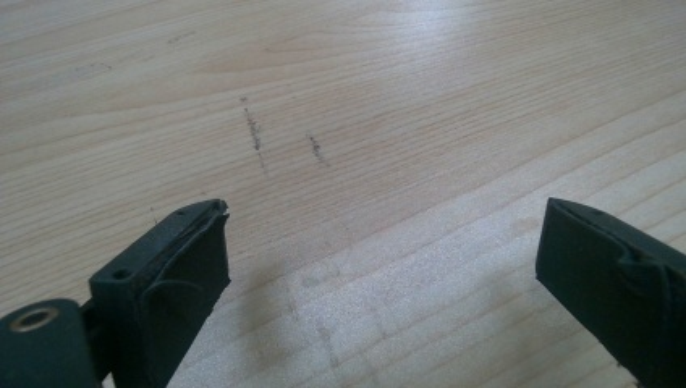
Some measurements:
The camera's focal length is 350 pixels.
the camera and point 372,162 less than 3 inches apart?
no
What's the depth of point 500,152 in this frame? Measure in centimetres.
13.1 centimetres
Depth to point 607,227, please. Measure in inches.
2.5 inches
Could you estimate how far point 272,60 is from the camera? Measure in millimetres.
160 millimetres
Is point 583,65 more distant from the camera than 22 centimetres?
no
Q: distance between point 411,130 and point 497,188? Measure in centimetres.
3.9 centimetres
